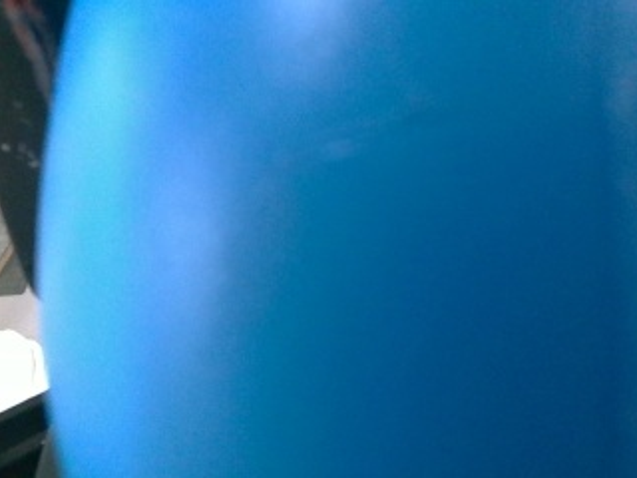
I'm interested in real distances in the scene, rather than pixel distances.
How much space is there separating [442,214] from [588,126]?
13 mm

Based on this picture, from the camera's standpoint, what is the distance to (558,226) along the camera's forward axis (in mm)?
37

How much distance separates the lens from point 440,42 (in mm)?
37

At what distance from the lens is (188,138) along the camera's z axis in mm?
42

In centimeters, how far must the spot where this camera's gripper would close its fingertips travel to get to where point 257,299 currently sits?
7.4

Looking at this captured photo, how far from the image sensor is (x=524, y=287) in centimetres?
3.8

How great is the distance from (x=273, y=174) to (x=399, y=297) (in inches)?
0.61

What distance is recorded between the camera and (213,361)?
0.133 ft

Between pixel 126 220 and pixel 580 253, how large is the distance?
4.1cm

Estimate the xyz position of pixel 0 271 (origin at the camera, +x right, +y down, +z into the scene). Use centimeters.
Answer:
(-87.3, 9.0, 112.7)

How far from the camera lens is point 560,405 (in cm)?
3.9

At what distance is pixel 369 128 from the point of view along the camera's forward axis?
0.123 ft

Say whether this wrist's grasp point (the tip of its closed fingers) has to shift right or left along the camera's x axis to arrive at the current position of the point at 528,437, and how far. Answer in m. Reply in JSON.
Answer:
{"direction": "right", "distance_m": 0.017}

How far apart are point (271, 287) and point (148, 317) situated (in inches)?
0.52

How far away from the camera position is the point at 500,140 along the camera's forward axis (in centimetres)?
3.7

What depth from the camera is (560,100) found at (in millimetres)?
36

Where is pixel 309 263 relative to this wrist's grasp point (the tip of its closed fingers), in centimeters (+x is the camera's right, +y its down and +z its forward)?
(-0.2, -0.4, -7.4)

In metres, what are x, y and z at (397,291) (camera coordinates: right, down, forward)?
(0.007, 0.005, 0.039)

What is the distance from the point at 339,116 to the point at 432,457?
0.032m

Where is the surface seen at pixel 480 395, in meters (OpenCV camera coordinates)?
(0.014, 0.014, 0.039)
